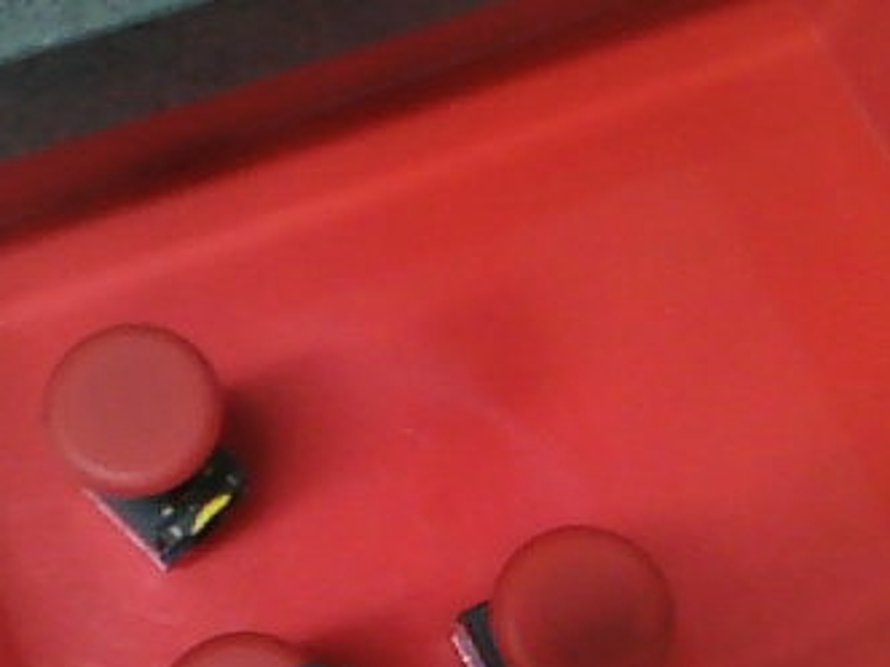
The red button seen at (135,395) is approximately 36mm in width.
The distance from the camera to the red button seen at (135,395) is 280mm.
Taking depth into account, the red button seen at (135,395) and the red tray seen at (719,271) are 186mm apart.
